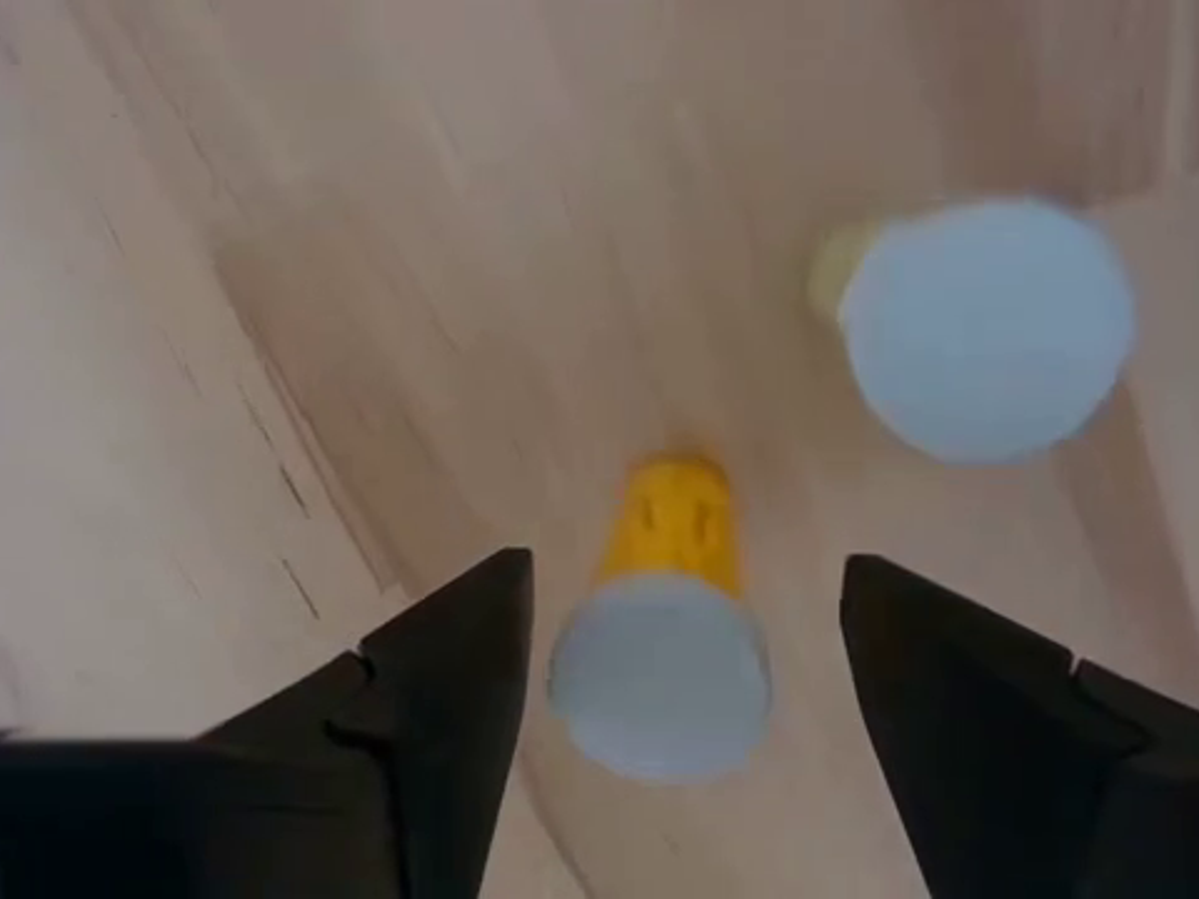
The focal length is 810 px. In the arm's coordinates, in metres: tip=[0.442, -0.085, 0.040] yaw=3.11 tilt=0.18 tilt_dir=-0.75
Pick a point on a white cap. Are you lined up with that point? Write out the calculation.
White cap: pixel (663, 673)
Where the gripper would land: (704, 597)
Offset right in the image ≈ -0.003 m
Offset up in the image ≈ -0.001 m
Image right, in the arm's axes = (cos(yaw), sin(yaw)) = (cos(3.11), sin(3.11)) = (-1.000, 0.032)
Image up, in the arm's axes = (-sin(yaw), cos(yaw)) = (-0.032, -1.000)
Move = offset right × image right + offset up × image up = -0.003 × (-1.000, 0.032) + (-0.001) × (-0.032, -1.000) = (0.003, 0.001) m
New position = tip + move = (0.442, -0.085) + (0.003, 0.001) = (0.445, -0.084) m
Length of the move = √(0.003² + 0.001²) = 0.003 m
Lined up (within 0.02 m)? 0.003 < 0.02, so yes
